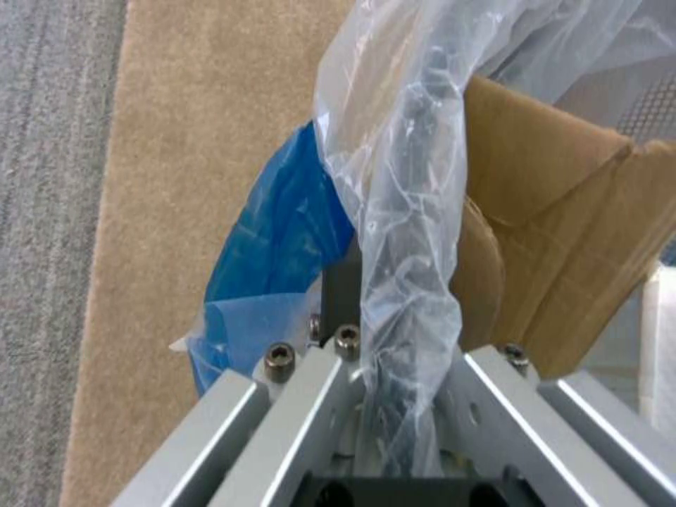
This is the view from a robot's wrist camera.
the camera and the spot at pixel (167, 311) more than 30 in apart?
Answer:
no
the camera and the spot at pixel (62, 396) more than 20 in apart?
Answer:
no
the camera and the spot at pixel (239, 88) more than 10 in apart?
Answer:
yes
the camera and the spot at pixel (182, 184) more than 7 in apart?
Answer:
yes
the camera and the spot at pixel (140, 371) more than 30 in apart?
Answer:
no
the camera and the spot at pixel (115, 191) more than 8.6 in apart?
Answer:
yes
